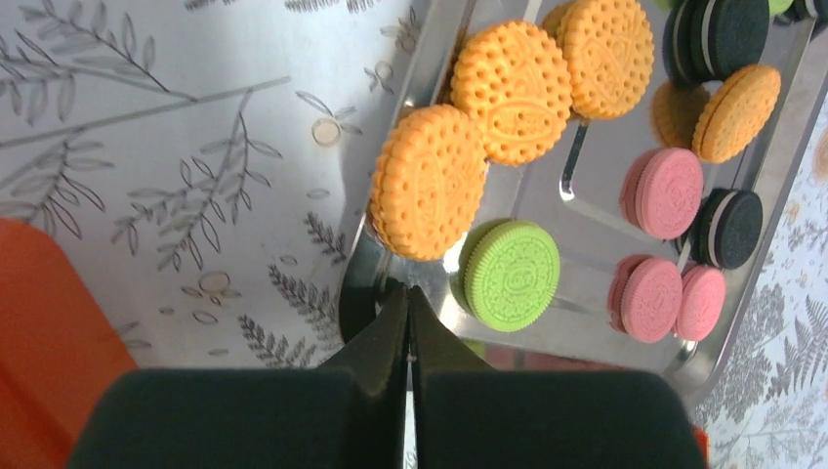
Q: If you kept only the pixel columns with index above width / 2, would the pink cookie near (650, 298) still be visible?
A: yes
Q: If a horizontal line swept down the image from its top edge, which would it touch first, the pink cookie near (650, 298) or the orange cookie near (510, 80)?
A: the orange cookie
Q: With y pointing up, when moving the mouse from the pink cookie near (650, 298) to the orange cookie near (510, 80), is the vertical offset negative or positive?
A: positive
Q: If I tell you to grab whichever is farther left in the image, which do you take, the pink cookie near (650, 298) or the orange cookie near (510, 80)?
A: the orange cookie
